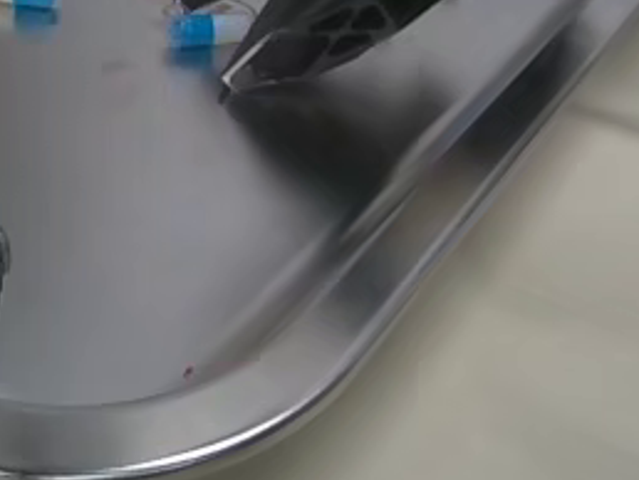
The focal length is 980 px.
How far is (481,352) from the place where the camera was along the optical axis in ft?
0.525

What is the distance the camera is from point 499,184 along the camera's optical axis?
16.5cm

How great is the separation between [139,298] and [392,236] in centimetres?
4.4

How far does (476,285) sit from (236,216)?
0.046 metres

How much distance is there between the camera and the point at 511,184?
0.648 ft

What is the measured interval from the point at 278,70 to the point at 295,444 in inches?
3.94

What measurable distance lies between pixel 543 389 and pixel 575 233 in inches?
1.68

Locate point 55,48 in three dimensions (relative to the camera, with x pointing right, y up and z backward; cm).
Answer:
(-6.3, 4.6, -22.7)

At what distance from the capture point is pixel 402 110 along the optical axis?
0.218 meters

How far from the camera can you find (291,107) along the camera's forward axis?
0.215m

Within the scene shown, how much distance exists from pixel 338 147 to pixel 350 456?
0.081 metres

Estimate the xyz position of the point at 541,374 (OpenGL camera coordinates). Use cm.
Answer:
(3.5, -2.1, -15.8)

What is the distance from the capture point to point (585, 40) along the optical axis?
0.211 m

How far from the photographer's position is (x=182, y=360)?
0.153 m

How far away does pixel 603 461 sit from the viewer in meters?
0.146

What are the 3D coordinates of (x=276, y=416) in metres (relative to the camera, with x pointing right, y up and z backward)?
(-0.005, -0.021, -0.120)

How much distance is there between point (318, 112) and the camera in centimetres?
21.4
